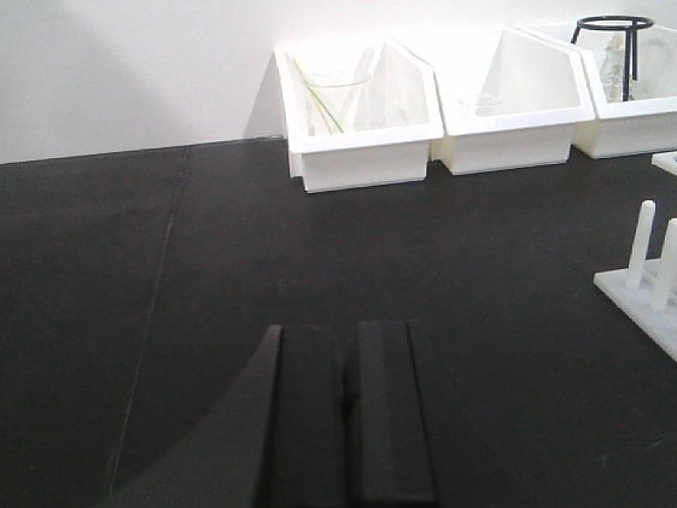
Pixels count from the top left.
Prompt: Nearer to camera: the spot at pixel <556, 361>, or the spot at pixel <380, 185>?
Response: The spot at pixel <556, 361> is the nearer one.

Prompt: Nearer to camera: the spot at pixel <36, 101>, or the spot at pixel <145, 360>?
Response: The spot at pixel <145, 360> is the nearer one.

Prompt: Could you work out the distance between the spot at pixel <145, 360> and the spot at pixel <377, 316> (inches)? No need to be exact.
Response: Close to 6 inches.

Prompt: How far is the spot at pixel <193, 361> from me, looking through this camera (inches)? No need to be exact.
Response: That's 16 inches.

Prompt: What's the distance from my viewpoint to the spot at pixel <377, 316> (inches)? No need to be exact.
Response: The spot at pixel <377, 316> sits about 17 inches away.

